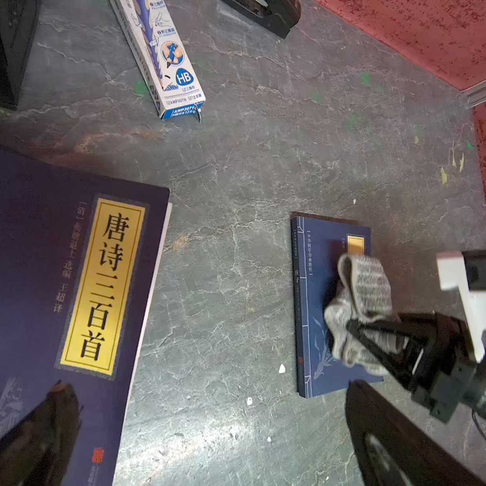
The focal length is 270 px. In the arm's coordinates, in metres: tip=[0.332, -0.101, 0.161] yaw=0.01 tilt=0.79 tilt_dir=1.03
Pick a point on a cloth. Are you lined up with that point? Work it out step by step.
Cloth: pixel (363, 294)
Going straight down, the gripper lands at: (128, 338)
Offset right in the picture ≈ 0.250 m
Offset up in the picture ≈ 0.031 m
Picture right, in the arm's axes = (cos(yaw), sin(yaw)) = (cos(0.01), sin(0.01)) = (1.000, 0.010)
Picture up, in the arm's axes = (-sin(yaw), cos(yaw)) = (-0.010, 1.000)
Move = offset right × picture right + offset up × picture up = 0.250 × (1.000, 0.010) + 0.031 × (-0.010, 1.000) = (0.250, 0.034) m
Target = tip + move = (0.332, -0.101) + (0.250, 0.034) = (0.582, -0.067) m
Distance to move = √(0.250² + 0.034²) = 0.252 m
Lined up (within 0.02 m)? 0.252 ≥ 0.02, so no
